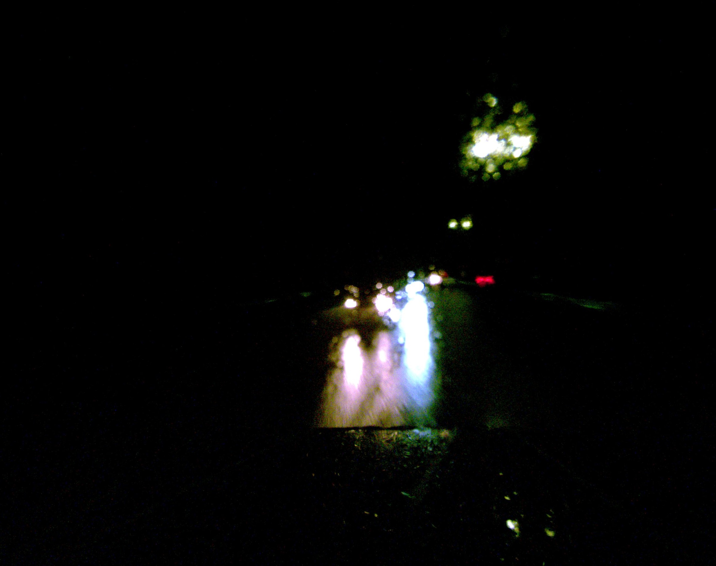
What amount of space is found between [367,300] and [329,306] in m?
7.62

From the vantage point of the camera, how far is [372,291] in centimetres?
995

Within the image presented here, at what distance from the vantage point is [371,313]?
373 inches

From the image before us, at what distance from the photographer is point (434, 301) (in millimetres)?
18332

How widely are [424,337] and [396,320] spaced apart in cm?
309

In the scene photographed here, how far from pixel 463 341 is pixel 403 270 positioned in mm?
58918

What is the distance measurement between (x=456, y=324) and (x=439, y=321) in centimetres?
80

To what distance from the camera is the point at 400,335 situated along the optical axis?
804cm

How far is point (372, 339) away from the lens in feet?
32.3

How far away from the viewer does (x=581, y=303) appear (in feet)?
26.6

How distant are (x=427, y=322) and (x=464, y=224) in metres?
41.3

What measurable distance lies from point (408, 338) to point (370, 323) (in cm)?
256

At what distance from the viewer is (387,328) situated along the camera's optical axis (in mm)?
9321

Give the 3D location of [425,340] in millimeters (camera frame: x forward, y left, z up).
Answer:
(7365, -1785, -1498)

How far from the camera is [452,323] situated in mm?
9546

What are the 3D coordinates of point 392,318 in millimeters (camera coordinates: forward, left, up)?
(10076, -1250, -1289)

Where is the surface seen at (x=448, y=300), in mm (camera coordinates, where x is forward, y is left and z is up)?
(18402, -5952, -1167)

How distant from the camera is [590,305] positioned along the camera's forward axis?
7725mm
